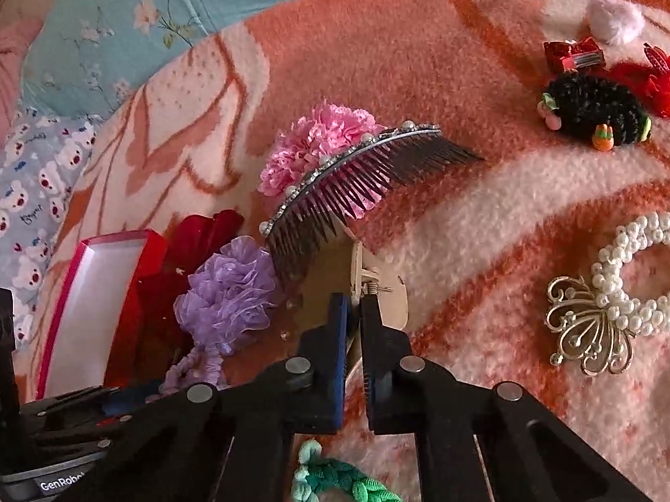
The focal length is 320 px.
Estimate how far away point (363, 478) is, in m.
0.09
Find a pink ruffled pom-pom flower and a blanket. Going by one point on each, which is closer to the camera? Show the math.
Pink ruffled pom-pom flower: pixel (333, 128), depth: about 19.2 cm
Blanket: pixel (439, 39), depth: about 24.2 cm
Depths: 19.2 < 24.2
Answer: pink ruffled pom-pom flower
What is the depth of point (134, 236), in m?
0.28
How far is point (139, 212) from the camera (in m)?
0.35
